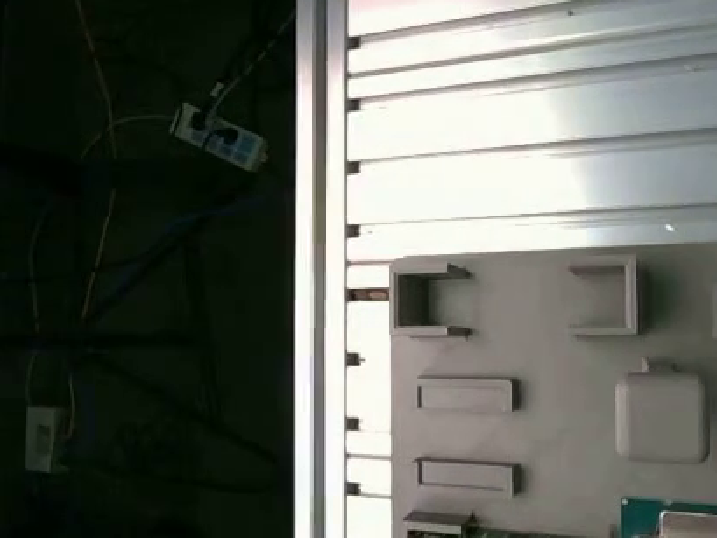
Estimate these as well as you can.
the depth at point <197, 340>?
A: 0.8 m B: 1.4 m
B
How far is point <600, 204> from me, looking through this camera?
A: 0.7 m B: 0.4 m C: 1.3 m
B
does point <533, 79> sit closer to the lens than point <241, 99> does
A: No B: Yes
B
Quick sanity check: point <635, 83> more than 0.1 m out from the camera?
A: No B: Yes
B
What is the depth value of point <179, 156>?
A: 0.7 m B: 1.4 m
B
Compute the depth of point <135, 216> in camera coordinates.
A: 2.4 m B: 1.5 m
B
